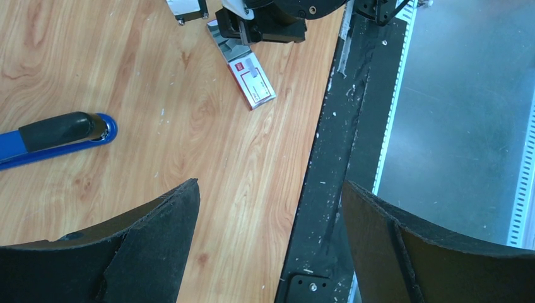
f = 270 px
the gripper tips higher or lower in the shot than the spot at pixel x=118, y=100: Lower.
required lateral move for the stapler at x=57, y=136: Left.
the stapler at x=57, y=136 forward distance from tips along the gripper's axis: 4 inches.
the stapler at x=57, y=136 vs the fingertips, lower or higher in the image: Higher.
